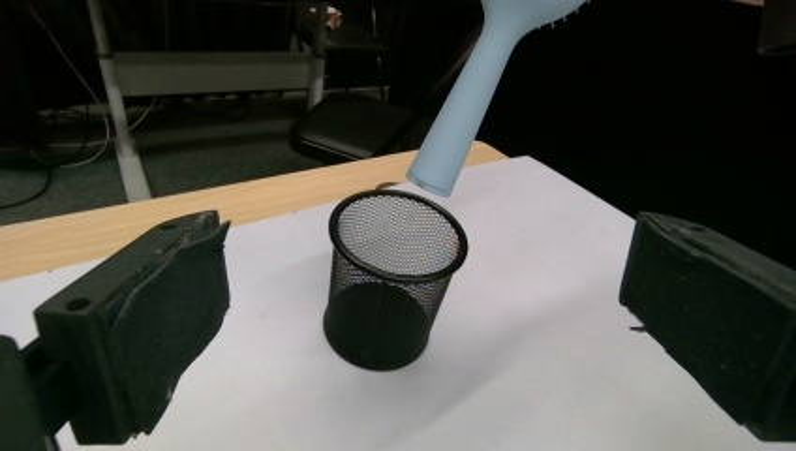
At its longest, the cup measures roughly 12.6cm.
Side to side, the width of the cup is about 7.4cm.
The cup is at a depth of 31.1cm.
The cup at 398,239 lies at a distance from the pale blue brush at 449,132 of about 10.3cm.
